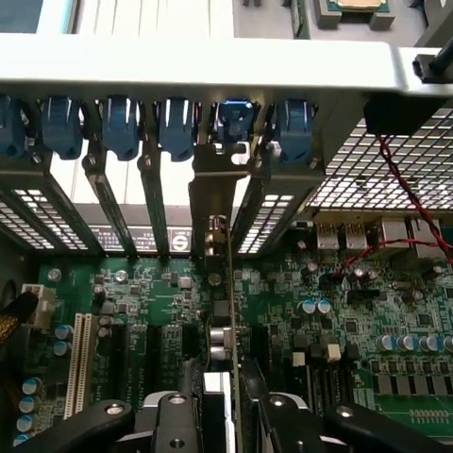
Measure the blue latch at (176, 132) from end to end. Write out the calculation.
True span ≈ 2.2 cm
Endpoints: (176, 98), (176, 161)
Span in pixels = 161 − 98 = 63 px
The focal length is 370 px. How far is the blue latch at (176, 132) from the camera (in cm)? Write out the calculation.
Distance from the camera = focal length × true span ÷ span in pixels = 370 × 2.2 ÷ 63 = 12.9 cm
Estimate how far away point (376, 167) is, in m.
0.17
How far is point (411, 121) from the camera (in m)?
0.12
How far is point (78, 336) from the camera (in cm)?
20.8
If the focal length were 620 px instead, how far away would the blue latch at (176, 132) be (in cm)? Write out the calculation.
Distance from the camera = focal length × true span ÷ span in pixels = 620 × 2.2 ÷ 63 = 21.7 cm
